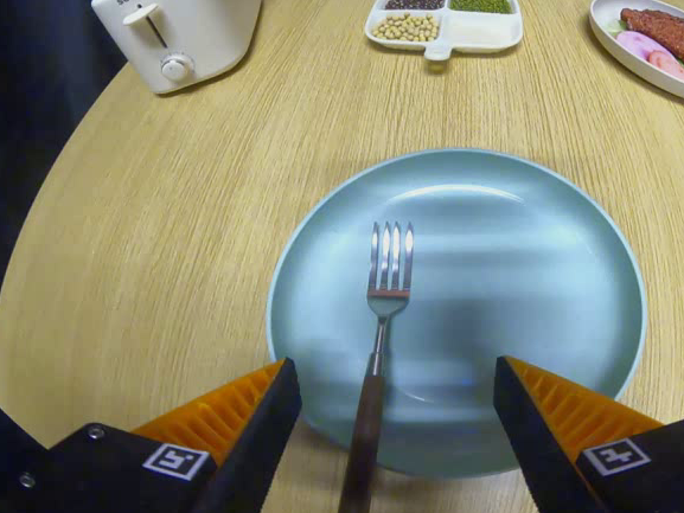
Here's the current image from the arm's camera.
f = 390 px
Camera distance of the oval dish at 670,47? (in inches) 8.7 inches
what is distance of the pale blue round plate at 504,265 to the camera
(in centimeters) 20.8 centimeters
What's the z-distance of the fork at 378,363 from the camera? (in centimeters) 19.2 centimeters
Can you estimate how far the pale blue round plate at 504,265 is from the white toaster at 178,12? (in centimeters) 35.8 centimeters
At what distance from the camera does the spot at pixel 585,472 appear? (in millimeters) 63 millimeters
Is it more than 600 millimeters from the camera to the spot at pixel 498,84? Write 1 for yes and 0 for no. 0
